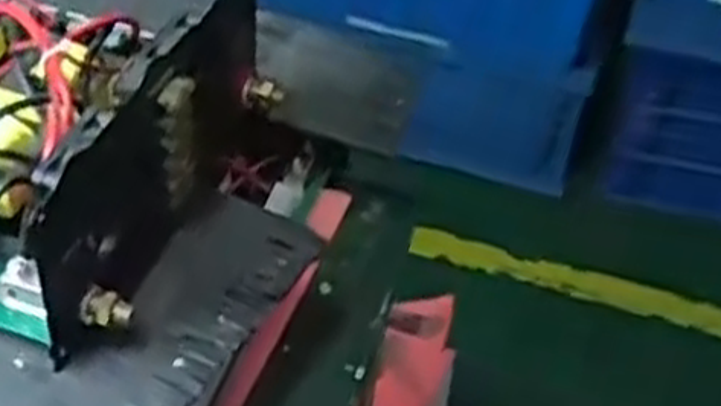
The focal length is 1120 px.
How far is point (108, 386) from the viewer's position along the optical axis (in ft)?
1.34

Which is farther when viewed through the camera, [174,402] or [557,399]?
[557,399]

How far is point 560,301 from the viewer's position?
1623mm

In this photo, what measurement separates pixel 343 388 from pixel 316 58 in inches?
6.94

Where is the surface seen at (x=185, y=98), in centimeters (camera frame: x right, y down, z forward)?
(-7.1, -4.2, 44.5)

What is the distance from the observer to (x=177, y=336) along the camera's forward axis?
1.412ft

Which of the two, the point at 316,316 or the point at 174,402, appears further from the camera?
the point at 316,316

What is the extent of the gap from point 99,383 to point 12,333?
0.136 ft

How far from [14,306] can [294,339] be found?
130 millimetres

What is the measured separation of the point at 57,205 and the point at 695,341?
131.5cm

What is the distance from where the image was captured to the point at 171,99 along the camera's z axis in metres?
0.44

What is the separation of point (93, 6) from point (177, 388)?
290 mm

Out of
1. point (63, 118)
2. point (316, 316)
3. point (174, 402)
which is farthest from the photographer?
point (316, 316)

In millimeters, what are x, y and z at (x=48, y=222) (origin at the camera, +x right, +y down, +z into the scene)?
(-110, 7, 386)

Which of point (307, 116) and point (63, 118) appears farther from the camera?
point (307, 116)

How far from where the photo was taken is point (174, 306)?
443 mm

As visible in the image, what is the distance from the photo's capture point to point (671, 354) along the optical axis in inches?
60.73

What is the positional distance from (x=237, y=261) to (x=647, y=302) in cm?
123.3

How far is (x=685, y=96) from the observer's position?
1535mm

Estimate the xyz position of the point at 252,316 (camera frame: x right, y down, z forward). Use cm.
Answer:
(-4.3, 4.5, 44.4)

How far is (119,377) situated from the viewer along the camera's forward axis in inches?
16.22

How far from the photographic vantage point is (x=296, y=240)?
18.70 inches

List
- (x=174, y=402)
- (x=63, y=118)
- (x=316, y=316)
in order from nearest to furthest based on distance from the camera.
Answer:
(x=174, y=402), (x=63, y=118), (x=316, y=316)
